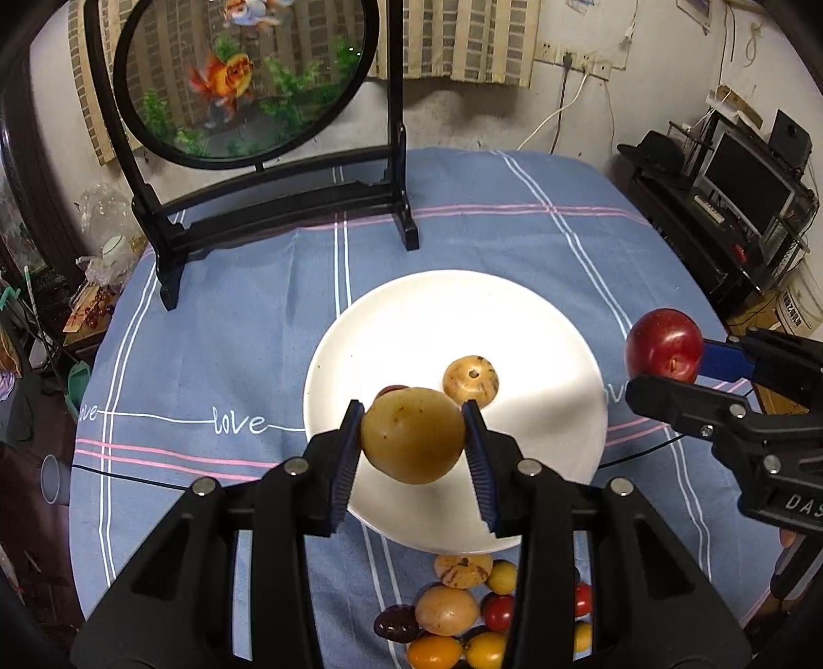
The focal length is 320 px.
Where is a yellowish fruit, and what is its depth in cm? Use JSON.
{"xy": [412, 430], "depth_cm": 9.5}
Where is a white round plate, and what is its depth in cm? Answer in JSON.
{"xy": [415, 323], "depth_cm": 30.5}
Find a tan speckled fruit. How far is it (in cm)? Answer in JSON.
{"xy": [461, 572], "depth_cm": 16.6}
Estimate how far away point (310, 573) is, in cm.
17.9
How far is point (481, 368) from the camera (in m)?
0.249
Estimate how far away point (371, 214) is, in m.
0.431
